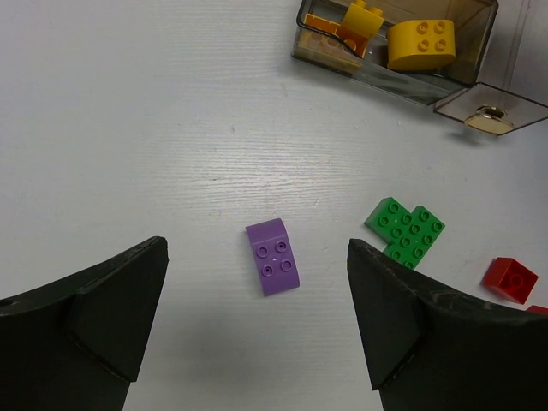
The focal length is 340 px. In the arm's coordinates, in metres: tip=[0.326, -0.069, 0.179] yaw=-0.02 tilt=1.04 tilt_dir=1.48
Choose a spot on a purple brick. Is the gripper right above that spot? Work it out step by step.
Purple brick: pixel (273, 268)
Spot straight below the gripper: (240, 252)
Offset right in the image ≈ 0.025 m
Offset up in the image ≈ -0.012 m
Image right, in the arm's axes = (cos(yaw), sin(yaw)) = (cos(-0.02), sin(-0.02)) = (1.000, -0.020)
Image up, in the arm's axes = (-sin(yaw), cos(yaw)) = (0.020, 1.000)
Move = offset right × image right + offset up × image up = 0.025 × (1.000, -0.020) + (-0.012) × (0.020, 1.000) = (0.025, -0.013) m
Goal = tip + move = (0.326, -0.069) + (0.025, -0.013) = (0.351, -0.082) m
Distance to move = √(0.025² + (-0.013)²) = 0.028 m
Lined up (within 0.02 m)? 0.028 ≥ 0.02, so no
